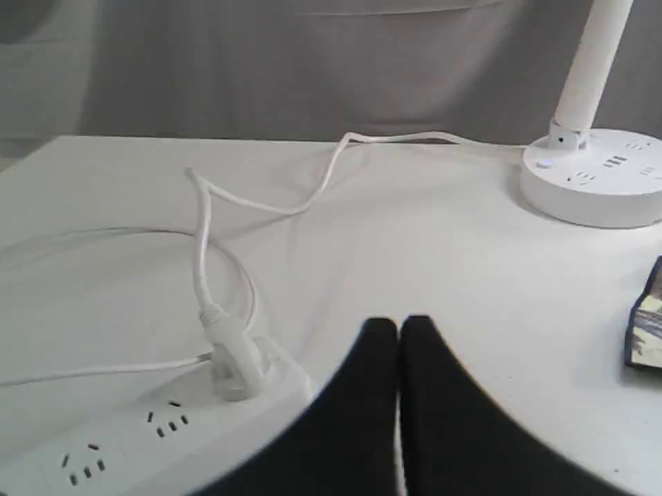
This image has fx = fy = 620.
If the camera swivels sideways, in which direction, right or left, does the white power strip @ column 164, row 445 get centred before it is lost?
left
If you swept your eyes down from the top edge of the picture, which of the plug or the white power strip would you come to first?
the plug
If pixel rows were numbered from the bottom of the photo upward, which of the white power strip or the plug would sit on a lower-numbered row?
the white power strip
